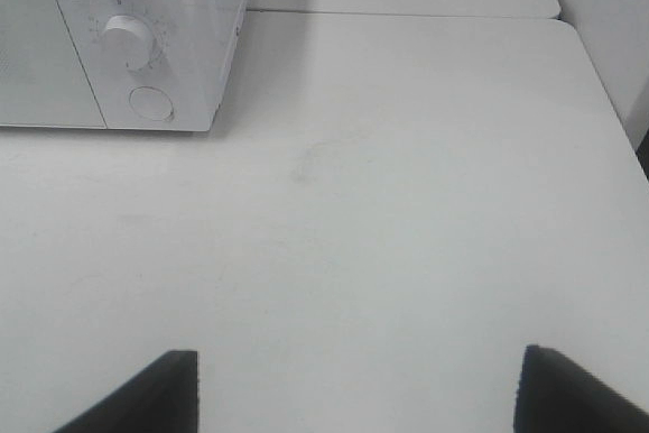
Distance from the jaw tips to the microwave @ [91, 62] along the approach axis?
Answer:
Approx. 15.0 in
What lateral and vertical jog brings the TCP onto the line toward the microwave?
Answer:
Left by 8.2 in; up by 1.8 in
